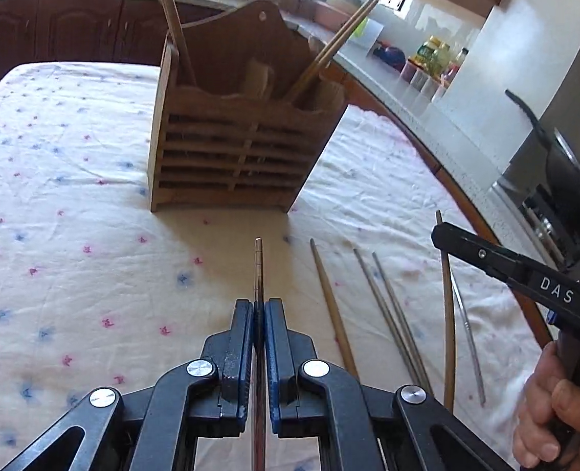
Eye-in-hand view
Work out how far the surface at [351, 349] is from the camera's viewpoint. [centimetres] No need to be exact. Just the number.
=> 24
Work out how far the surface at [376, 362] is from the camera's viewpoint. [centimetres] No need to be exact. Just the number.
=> 24
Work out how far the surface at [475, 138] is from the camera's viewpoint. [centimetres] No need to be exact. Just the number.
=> 82
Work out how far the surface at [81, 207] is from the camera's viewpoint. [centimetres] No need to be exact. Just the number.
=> 22
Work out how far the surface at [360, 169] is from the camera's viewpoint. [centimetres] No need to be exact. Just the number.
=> 46
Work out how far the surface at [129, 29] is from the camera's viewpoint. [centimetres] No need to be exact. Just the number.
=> 90
